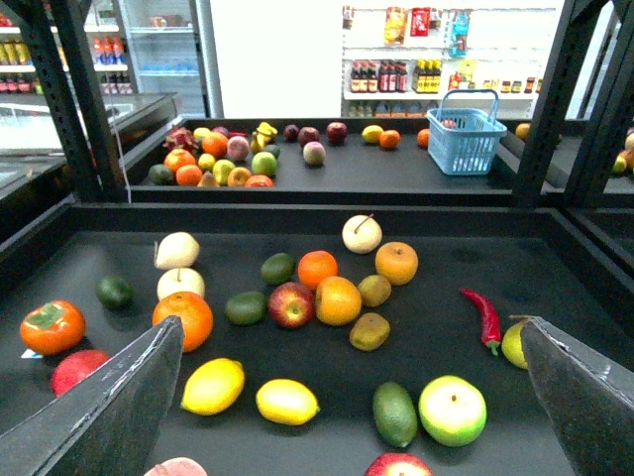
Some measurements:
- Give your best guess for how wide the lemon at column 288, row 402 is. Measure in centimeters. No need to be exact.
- 6 centimeters
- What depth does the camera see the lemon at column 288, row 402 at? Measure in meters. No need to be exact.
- 0.52 meters
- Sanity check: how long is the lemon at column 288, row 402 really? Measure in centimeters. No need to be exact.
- 9 centimeters
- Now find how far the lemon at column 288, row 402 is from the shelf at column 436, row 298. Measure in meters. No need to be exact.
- 0.37 meters
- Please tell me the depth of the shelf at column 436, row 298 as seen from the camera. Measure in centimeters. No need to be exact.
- 76 centimeters
